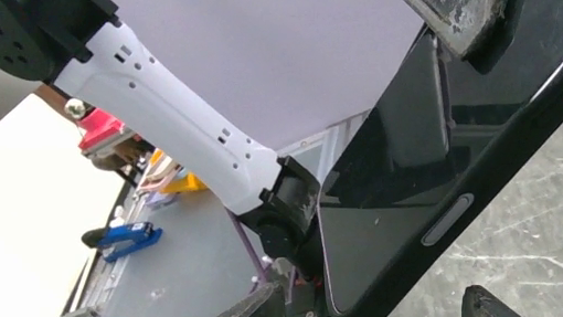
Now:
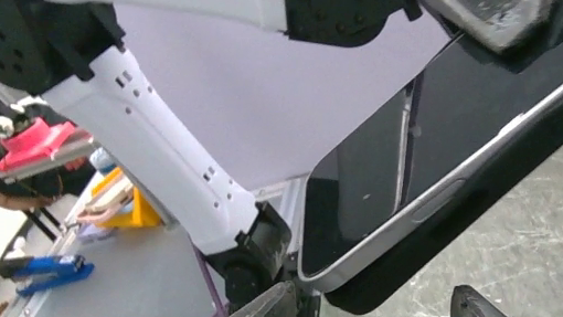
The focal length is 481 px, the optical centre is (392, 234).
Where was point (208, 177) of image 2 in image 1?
[223, 139]
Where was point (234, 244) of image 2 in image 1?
[259, 202]
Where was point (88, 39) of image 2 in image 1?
[83, 19]
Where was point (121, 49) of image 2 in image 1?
[117, 23]
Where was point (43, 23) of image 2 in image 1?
[32, 11]
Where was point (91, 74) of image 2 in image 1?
[89, 54]
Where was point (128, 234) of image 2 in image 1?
[188, 198]
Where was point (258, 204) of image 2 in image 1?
[280, 160]
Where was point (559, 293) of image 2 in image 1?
out of view
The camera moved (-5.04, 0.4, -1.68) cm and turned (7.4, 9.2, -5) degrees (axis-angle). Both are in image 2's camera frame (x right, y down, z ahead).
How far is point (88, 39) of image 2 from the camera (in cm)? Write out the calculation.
Match in image 1: (83, 19)
Lens distortion: small
Corrected for the turn = (83, 19) rotated by (-7.4, -9.2, 5) degrees = (2, 38)
Shift in x = 2 - 88 = -86 px
Pixels from centre = 2 - 392 = -390 px
Depth = (focal length × move right - pixels from centre × move ahead) / shift = (481 × (-5.04) - (-390) × (-1.68)) / (-86) = (-2424.24 - 655.2) / (-86) = -3079.44 / (-86) = 35.8 cm
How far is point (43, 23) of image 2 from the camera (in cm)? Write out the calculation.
Match in image 1: (32, 11)
Lens distortion: too large to triangulate
Depth ≈ 32.8 cm
